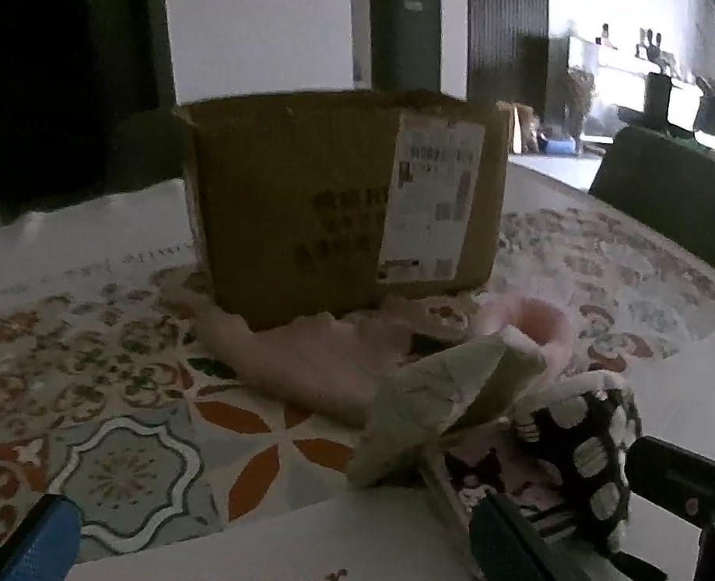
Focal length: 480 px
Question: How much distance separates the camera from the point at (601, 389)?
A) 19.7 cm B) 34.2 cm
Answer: A

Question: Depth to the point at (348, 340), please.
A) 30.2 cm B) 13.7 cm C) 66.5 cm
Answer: A

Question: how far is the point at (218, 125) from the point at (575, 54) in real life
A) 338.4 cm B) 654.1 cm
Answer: A

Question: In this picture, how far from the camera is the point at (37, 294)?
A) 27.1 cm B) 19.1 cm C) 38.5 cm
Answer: C

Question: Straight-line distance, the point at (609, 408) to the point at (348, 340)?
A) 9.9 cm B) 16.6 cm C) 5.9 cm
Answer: B

